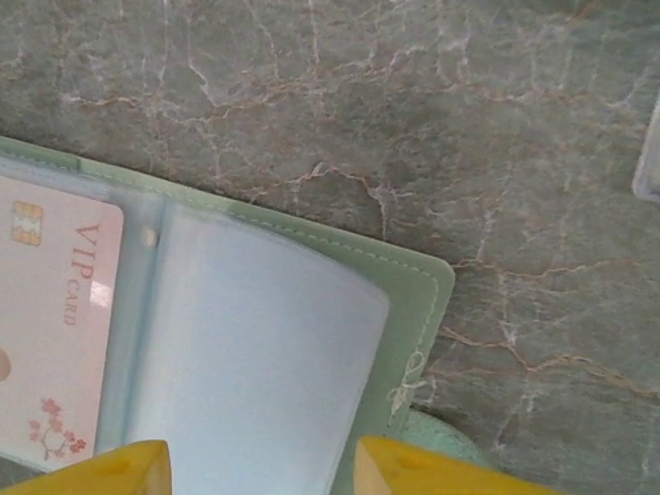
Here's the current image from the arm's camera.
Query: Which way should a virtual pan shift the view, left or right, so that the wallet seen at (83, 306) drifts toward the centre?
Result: left
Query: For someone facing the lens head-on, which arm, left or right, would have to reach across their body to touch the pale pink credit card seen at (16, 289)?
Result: left
